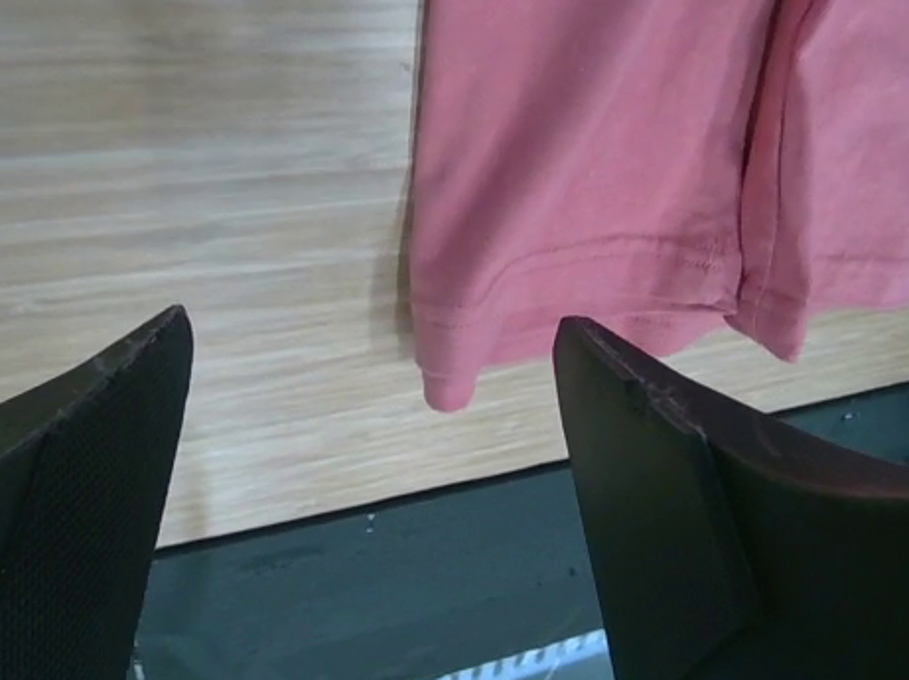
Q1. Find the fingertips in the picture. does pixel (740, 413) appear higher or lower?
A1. lower

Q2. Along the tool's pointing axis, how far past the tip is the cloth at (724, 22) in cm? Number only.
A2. 11.6

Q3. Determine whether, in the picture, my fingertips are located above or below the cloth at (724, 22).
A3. below

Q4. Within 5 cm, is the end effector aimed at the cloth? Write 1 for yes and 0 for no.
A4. 0

